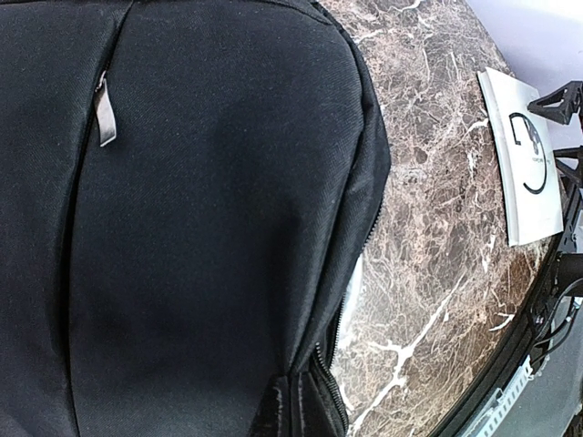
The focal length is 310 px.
Question: Looking at this photo, what's the depth of the surface at (404,358)? In mm, please.
Answer: 242mm.

Question: Looking at this photo, what's the depth of the surface at (175,257)? In mm, please.
Answer: 116mm.

Question: Looking at this photo, what's the depth of the surface at (250,266)? In mm, please.
Answer: 116mm.

Question: Looking at this photo, what's the depth of the surface at (208,115)? In mm, please.
Answer: 118mm.

Question: Looking at this photo, what's the depth of the surface at (377,368)? In mm, please.
Answer: 233mm.

